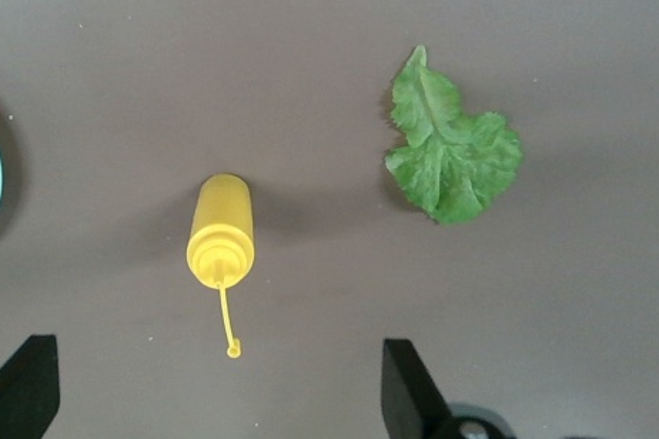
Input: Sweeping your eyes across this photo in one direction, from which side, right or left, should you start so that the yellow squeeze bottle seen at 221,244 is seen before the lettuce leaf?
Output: left
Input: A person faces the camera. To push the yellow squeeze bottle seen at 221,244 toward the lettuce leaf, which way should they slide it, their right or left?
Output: left
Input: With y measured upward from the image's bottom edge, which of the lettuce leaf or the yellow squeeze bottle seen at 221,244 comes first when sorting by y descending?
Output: the lettuce leaf
